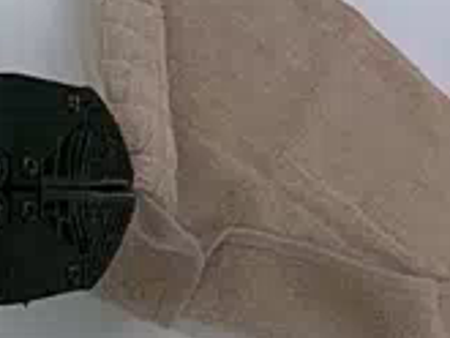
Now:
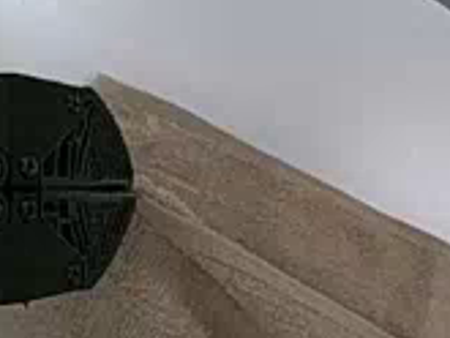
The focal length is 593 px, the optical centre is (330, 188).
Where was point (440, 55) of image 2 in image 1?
out of view
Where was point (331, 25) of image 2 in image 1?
out of view
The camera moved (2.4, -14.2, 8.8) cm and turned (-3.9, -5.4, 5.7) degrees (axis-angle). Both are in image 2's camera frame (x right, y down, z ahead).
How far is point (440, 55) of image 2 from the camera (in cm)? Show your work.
In image 1: out of view, so can't triangulate
Estimated depth ≈ 42.8 cm
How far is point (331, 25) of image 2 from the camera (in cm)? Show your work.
In image 1: out of view, so can't triangulate
Estimated depth ≈ 38.8 cm
